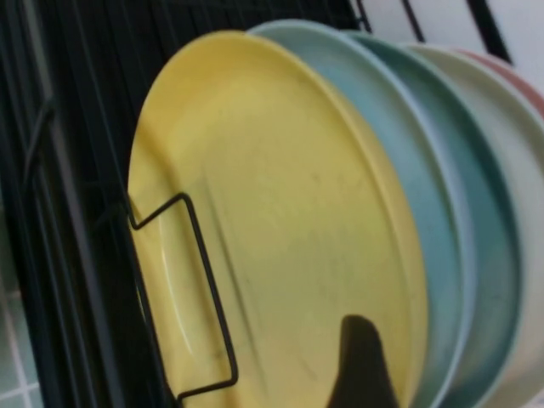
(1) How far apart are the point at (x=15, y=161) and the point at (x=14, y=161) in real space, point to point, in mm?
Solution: 1 mm.
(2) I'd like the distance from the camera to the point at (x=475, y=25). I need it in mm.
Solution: 319 mm.
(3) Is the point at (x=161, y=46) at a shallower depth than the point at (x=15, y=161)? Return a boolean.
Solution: False
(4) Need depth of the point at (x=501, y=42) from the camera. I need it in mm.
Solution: 304 mm.
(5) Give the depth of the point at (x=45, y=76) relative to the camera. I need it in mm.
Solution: 195 mm.
